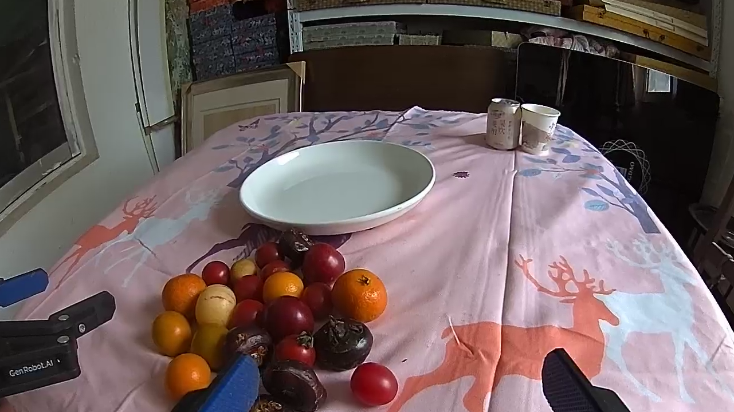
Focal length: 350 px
1. If a cloth were dragged sideways across the view toward the left, which would be the final one it met, the red tomato seen at 372,384 or the can seen at 503,116? Return JSON.
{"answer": "the red tomato"}
2. Turning the image 90 degrees clockwise, in which half would the can seen at 503,116 land, bottom or top? Return JSON.
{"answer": "bottom"}
3. Compared with the paper cup seen at 538,118, does the red tomato seen at 372,384 have more room between it and the photo's bottom edge? Return JSON.
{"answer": "no"}
4. Suppose the paper cup seen at 538,118 was accidentally set down in the red tomato seen at 372,384's spot. To return it, should it go left or right in this view? Return JSON.
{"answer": "right"}
5. Measuring in pixels up from the bottom edge of the photo, is the paper cup seen at 538,118 at a lesser height than the red tomato seen at 372,384? Return JSON.
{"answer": "no"}
